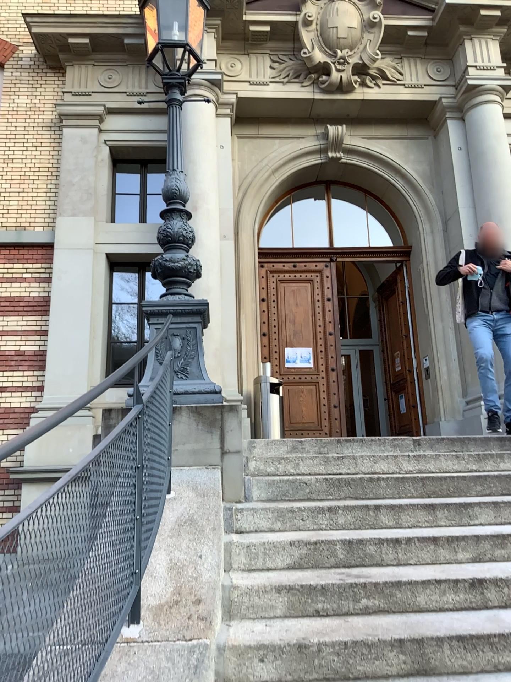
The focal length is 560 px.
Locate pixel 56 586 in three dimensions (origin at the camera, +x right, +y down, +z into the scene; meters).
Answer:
(-0.51, 0.65, 1.46)

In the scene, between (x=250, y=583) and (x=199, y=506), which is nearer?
(x=250, y=583)

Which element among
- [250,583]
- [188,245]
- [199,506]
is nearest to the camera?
[250,583]

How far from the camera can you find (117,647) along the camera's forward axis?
1868 millimetres

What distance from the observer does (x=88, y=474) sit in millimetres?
1703

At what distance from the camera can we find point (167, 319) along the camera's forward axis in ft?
12.7

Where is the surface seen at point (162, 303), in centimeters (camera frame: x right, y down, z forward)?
(-64, -21, 394)

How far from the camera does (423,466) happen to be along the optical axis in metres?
3.71

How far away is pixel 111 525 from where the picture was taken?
186 centimetres

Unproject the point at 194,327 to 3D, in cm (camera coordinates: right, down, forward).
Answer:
(-42, -4, 394)

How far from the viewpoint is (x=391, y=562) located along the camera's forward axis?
8.80 ft

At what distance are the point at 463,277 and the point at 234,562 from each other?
324 centimetres

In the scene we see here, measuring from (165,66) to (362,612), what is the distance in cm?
420

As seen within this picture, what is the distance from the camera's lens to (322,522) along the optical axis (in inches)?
119

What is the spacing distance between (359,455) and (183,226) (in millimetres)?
2070

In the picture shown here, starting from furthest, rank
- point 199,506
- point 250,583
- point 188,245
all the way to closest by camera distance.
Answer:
point 188,245, point 199,506, point 250,583

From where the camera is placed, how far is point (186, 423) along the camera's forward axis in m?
3.52

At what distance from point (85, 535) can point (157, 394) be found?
824mm

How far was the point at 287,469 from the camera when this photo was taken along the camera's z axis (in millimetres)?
3617

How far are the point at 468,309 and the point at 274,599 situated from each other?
3218 millimetres

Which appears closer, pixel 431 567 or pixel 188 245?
pixel 431 567

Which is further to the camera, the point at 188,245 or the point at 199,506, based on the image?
the point at 188,245

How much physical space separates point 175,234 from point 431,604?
2889 mm
